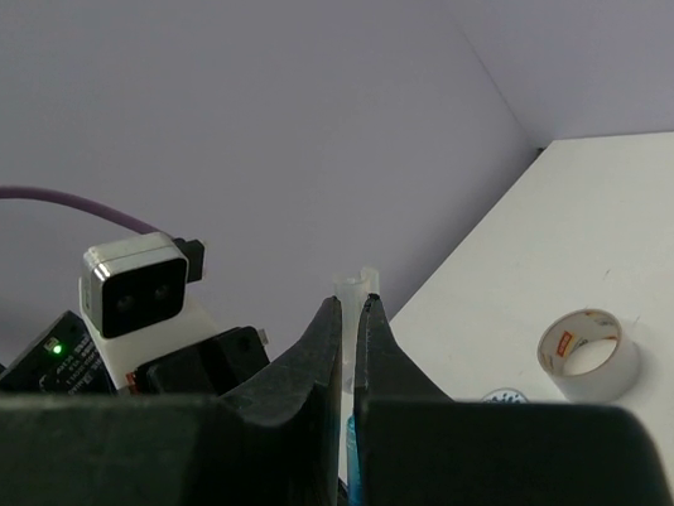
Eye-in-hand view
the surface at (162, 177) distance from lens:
0.70 m
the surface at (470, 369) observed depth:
0.61 m
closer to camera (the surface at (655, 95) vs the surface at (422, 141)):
The surface at (655, 95)
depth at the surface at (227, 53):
0.71 m
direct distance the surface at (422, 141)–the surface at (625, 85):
0.32 m
